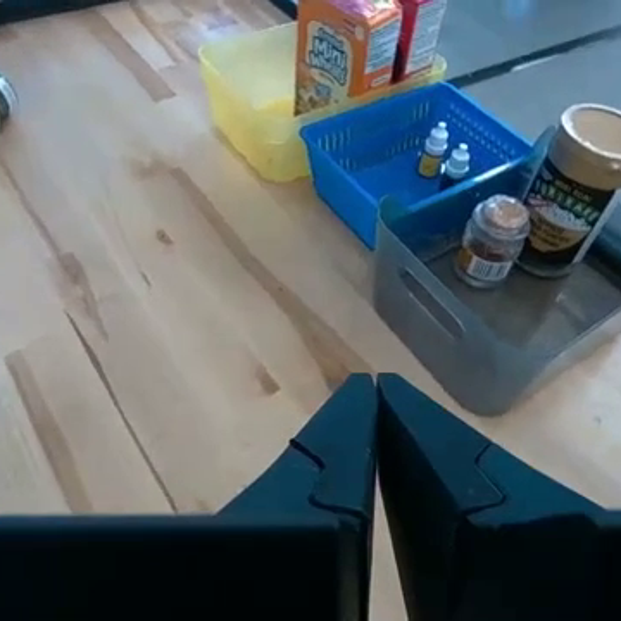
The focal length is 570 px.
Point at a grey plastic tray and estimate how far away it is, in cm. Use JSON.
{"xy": [492, 337], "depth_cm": 28.5}
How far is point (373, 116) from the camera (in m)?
0.451
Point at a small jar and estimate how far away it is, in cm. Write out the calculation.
Location: (499, 225)
Edges: (471, 283), (513, 198)
Span in pixels = sqrt((513 - 471)^2 + (283 - 198)^2) = 95 px
Actual span: about 6.5 cm
Distance from the camera = focal length * actual span / span in pixels = 570 * 6.5 / 95 = 39.0 cm
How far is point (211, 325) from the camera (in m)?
0.372
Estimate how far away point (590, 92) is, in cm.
230.5
